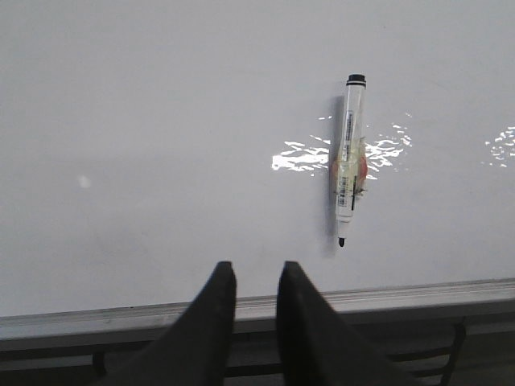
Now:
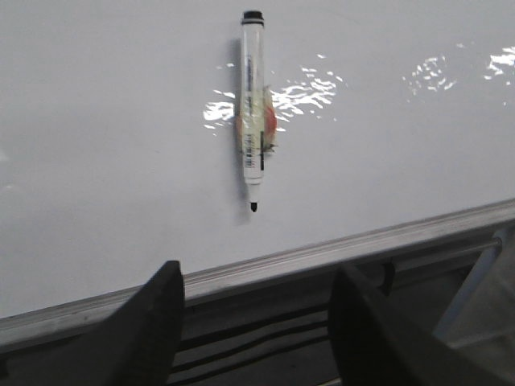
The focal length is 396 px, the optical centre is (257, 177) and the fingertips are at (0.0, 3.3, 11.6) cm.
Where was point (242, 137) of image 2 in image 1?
[337, 179]
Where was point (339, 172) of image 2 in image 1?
[421, 222]
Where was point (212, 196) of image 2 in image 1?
[304, 228]
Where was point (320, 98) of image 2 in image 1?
[408, 153]
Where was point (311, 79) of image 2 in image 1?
[400, 135]
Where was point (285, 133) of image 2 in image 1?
[373, 181]
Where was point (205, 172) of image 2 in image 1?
[300, 206]
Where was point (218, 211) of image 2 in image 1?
[307, 243]
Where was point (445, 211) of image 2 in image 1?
out of view
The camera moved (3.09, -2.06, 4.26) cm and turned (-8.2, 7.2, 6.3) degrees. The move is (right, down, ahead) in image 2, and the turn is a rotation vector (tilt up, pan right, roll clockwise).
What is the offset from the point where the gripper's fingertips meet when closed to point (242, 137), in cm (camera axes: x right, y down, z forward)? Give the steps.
In image 1: (337, 179)
Lens distortion: small
With the camera's turn undone = (337, 179) rotated by (8.2, -7.2, -6.3) degrees = (283, 116)
Disparity in x = 283 − 242 = 41 px
Pixels from centre = 283 − 257 = 26 px
Depth = (focal length × move right − pixels from centre × move ahead) ÷ disparity = (396 × 3.09 − 26 × 4.26) ÷ 41 = (1223.64 − 110.76) ÷ 41 = 1112.88 ÷ 41 = 27.1 cm
Right of the camera = (x − centre x) × depth ÷ focal length = (242 − 257) × 27.1 ÷ 396 = -1.0 cm
Down from the camera = (y − centre y) × depth ÷ focal length = (137 − 177) × 27.1 ÷ 396 = -2.7 cm
Offset = (right, down, depth) − fingertips = (-1.0, -2.7, 27.1) − (0.0, 3.3, 11.6) = (-1.0, -6.0, 15.5) cm
Would closing now pinch that exact spot? no
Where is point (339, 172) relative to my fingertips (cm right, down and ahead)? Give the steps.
In image 1: (421, 222)
Lens distortion: small, but the parallax is too slight for a reliable depth
Depth by eye ≈ 30.5 cm
Right of the camera = (x − centre x) × depth ÷ focal length = (339 − 257) × 30.5 ÷ 396 = 6.3 cm
Down from the camera = (y − centre y) × depth ÷ focal length = (172 − 177) × 30.5 ÷ 396 = -0.4 cm
Offset = (right, down, depth) − fingertips = (6.3, -0.4, 30.5) − (0.0, 3.3, 11.6) = (6.3, -3.7, 18.9) cm
Would closing now pinch that exact spot? no
